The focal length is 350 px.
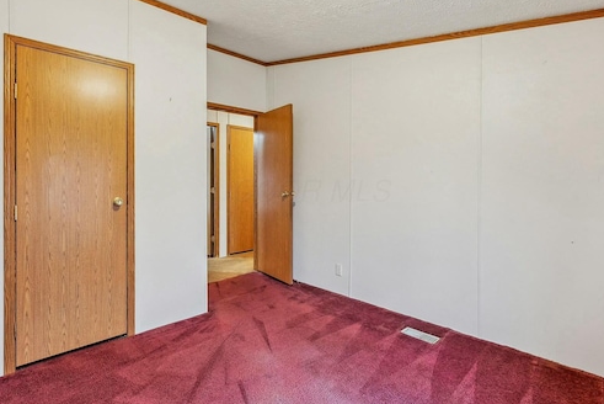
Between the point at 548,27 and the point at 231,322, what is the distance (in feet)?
11.3

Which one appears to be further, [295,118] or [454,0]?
[295,118]

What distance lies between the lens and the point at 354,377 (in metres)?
2.27

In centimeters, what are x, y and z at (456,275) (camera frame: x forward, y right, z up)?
(299, 135, -63)

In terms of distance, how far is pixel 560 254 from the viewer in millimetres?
2505

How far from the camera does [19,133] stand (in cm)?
219

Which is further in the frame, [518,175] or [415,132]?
[415,132]

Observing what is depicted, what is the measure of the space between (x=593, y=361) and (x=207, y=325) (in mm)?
2913

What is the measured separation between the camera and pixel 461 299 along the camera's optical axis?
2963mm

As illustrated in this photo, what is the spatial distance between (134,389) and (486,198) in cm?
285

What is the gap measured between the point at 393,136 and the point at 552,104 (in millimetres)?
1281

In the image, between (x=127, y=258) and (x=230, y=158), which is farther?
(x=230, y=158)

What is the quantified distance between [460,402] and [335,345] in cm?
94

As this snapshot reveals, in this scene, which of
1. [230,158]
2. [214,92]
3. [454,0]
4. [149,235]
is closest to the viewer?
[454,0]

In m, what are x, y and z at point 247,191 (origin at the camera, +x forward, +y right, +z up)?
(5.88, -0.91, 0.19)

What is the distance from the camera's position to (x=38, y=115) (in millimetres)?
2269

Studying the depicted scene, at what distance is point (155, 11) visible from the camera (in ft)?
8.99

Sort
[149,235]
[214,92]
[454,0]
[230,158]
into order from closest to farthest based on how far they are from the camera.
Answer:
[454,0], [149,235], [214,92], [230,158]

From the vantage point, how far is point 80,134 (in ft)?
8.05

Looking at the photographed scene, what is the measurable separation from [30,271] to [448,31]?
362 centimetres

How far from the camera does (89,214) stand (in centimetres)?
253

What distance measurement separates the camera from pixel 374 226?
3498mm

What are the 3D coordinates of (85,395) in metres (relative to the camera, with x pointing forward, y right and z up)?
(2.08, -1.25, -1.11)
